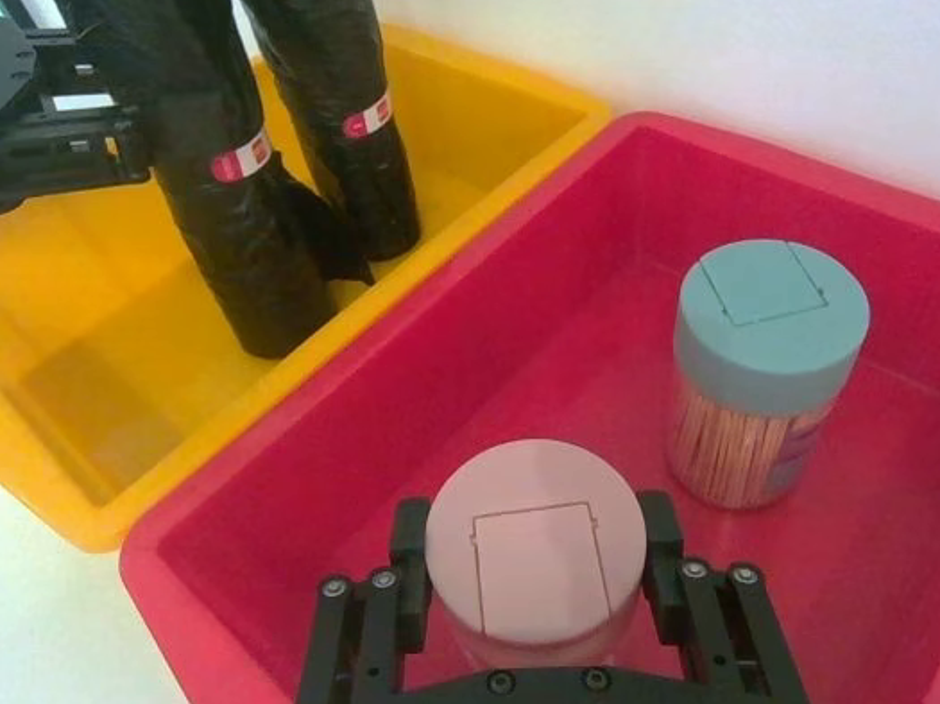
Input: whats closer to the camera the held garbage bag or the pink-lidded jar
Output: the pink-lidded jar
Input: how wide would u say the pink-lidded jar is
Output: roughly 4.7 centimeters
Input: Find the real distance, not the image one, between the held garbage bag @ column 222, row 208 and the pink-lidded jar @ column 530, row 531.
Output: roughly 16.0 centimeters
